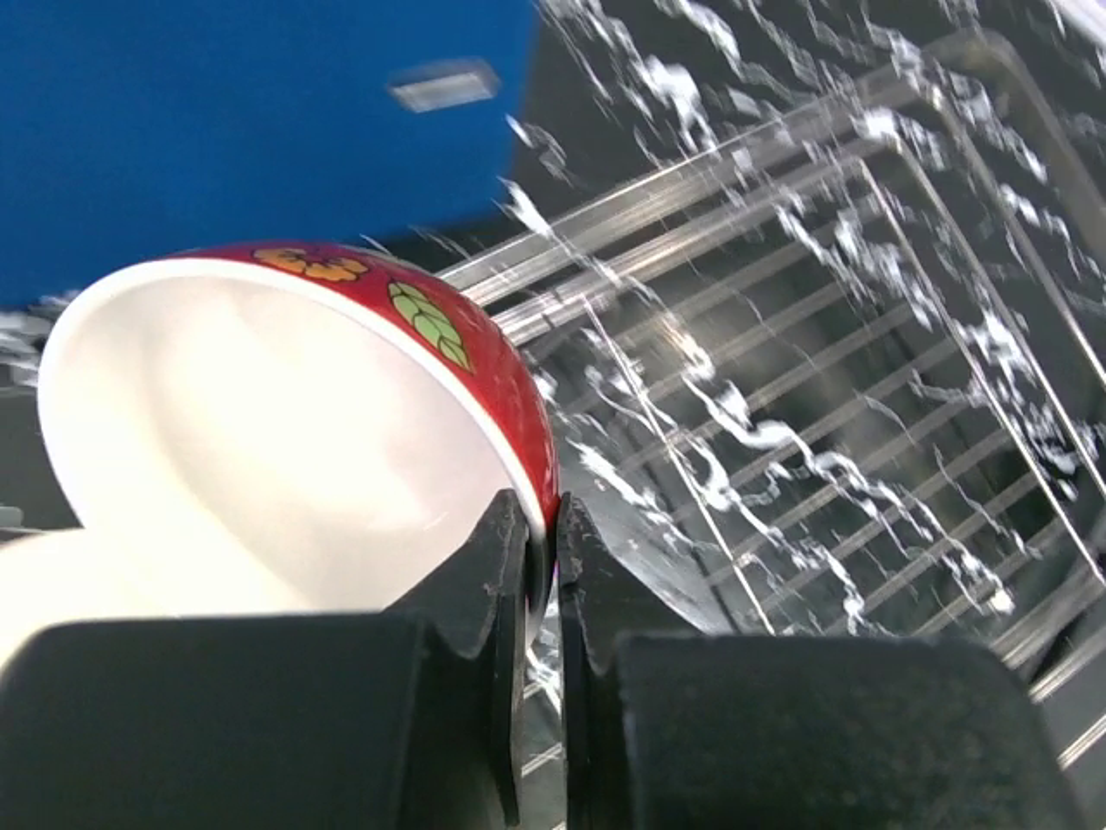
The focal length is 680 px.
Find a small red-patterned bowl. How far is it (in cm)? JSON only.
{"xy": [289, 422], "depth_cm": 17.2}
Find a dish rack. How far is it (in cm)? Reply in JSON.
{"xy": [819, 372], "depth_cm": 39.0}
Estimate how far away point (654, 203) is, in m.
0.39
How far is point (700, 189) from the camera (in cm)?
39.7
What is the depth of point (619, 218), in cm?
38.4
